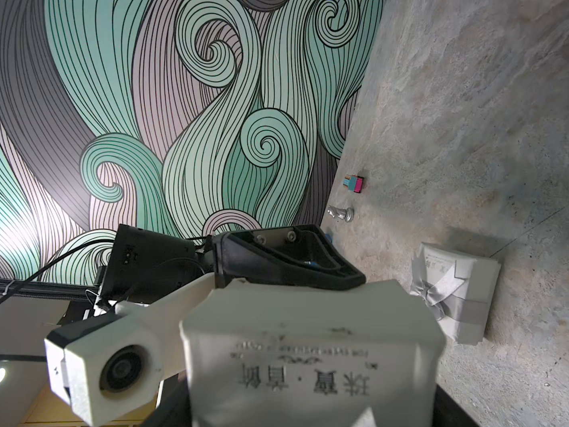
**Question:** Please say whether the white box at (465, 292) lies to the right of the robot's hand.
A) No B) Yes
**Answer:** B)

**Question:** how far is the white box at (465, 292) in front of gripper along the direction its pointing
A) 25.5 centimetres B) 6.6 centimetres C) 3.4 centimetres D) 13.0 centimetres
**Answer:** D)

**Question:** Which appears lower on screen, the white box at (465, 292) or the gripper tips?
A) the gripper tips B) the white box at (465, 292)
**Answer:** A)

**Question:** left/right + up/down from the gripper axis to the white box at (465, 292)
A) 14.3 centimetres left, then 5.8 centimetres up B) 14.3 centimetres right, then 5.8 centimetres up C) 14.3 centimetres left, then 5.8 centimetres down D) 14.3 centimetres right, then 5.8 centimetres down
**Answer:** D)

